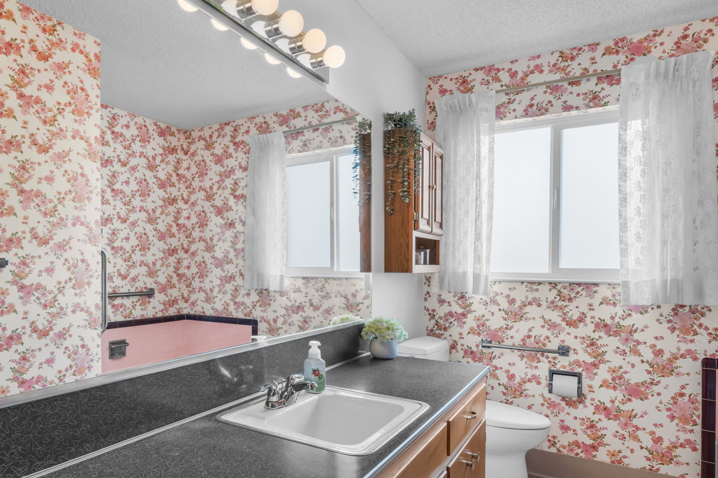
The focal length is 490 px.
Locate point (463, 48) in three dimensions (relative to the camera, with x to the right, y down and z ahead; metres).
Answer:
(0.55, -1.05, 2.89)

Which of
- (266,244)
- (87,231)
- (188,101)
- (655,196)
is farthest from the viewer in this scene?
(655,196)

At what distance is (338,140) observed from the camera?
2056 mm

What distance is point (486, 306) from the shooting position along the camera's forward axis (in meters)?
3.08

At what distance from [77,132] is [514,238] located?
8.60 ft

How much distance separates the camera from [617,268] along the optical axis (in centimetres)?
288

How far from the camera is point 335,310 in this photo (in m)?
2.02

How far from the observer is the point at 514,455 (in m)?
2.49

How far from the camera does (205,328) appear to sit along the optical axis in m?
1.32

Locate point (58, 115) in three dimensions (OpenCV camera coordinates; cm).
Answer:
(-60, -25, 90)

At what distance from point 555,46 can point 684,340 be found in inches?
66.1

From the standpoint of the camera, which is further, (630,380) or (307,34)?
(630,380)

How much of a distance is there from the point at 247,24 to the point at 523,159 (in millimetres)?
2039

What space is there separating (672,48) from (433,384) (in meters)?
2.19

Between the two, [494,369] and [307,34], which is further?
[494,369]

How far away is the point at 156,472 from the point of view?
93 cm

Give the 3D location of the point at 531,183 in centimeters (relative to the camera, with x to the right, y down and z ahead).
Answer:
(98, -32, 309)

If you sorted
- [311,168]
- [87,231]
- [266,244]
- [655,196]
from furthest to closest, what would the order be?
[655,196] > [311,168] > [266,244] > [87,231]

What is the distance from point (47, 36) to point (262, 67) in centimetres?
82

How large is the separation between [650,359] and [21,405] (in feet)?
9.50

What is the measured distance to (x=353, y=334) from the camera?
7.29ft

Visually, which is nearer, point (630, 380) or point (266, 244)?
point (266, 244)

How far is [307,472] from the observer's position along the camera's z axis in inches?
39.1
